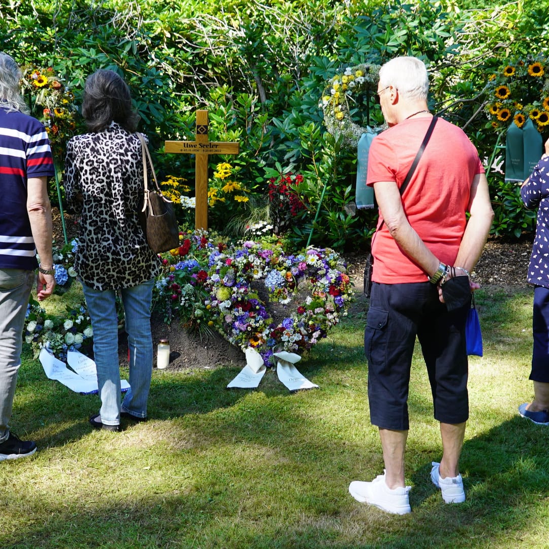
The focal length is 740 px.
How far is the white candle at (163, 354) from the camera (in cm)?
461.3
